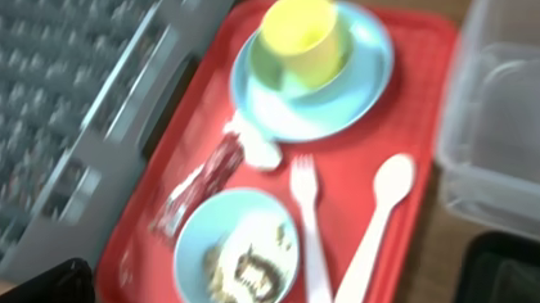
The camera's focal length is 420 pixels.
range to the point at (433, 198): 38.1 cm
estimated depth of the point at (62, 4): 66.9 cm
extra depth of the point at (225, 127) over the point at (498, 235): 13.8 cm
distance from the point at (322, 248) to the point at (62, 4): 57.0 cm
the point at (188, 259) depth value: 41.0 cm
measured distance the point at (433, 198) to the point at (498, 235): 6.1 cm
